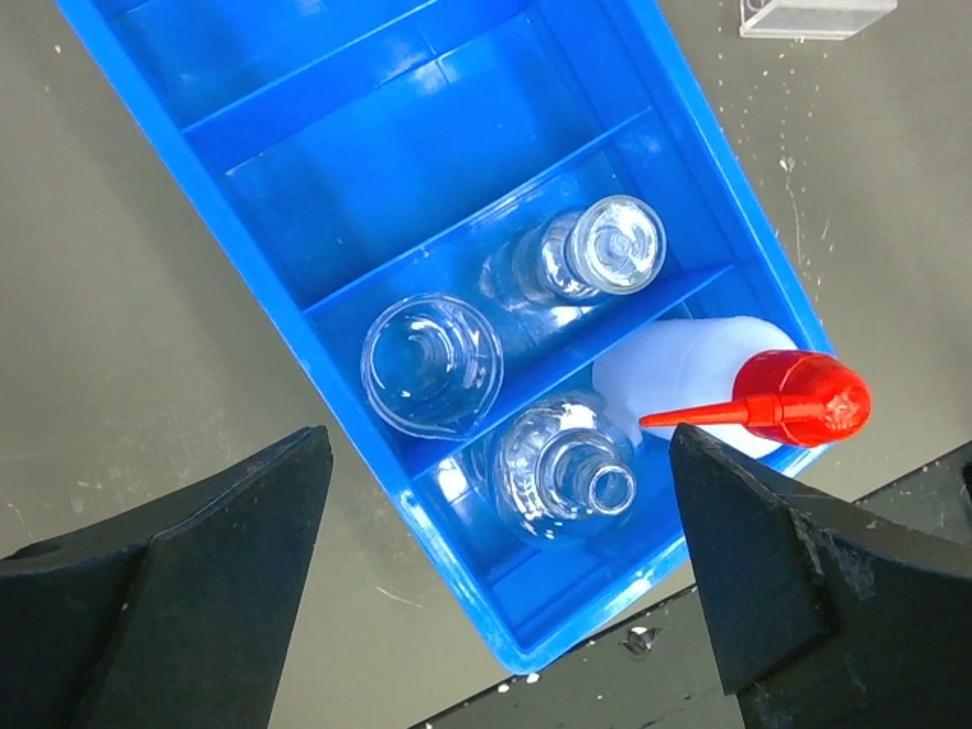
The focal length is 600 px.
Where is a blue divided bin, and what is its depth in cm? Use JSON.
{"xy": [359, 145], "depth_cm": 29.6}
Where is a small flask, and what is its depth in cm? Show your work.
Position in the image: (562, 474)
Endpoints: (498, 513), (621, 431)
Size in pixels = sqrt((621 - 498)^2 + (513 - 431)^2) = 148 px
Physical size ≈ 6.8 cm
Depth = focal length * physical size / size in pixels = 600 * 6.8 / 148 = 27.6 cm
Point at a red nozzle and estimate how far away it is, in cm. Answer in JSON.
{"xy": [798, 398], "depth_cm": 19.0}
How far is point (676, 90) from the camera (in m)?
0.25
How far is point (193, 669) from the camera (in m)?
0.09
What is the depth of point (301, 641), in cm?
30.4
